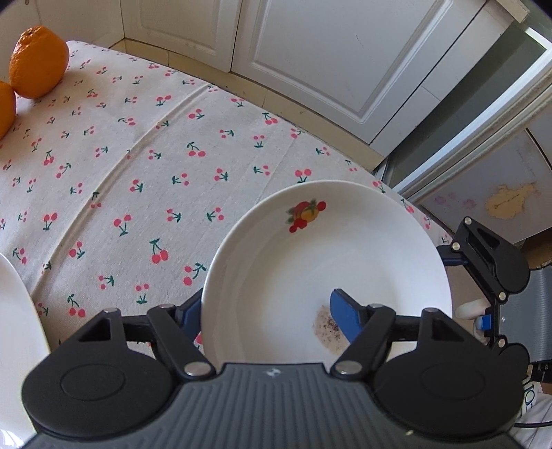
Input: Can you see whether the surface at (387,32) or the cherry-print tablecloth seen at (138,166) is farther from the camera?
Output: That's the surface at (387,32).
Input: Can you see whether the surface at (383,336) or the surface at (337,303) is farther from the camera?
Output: That's the surface at (337,303).
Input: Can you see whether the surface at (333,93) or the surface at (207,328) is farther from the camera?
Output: That's the surface at (333,93).
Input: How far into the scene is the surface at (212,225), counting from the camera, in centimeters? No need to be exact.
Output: 18 centimetres from the camera.
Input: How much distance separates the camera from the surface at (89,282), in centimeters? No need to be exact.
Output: I'd estimate 14 centimetres.
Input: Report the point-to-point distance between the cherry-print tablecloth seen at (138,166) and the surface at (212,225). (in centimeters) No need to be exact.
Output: Just about 8 centimetres.
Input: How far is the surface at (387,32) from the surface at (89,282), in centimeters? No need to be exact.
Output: 76 centimetres or so.
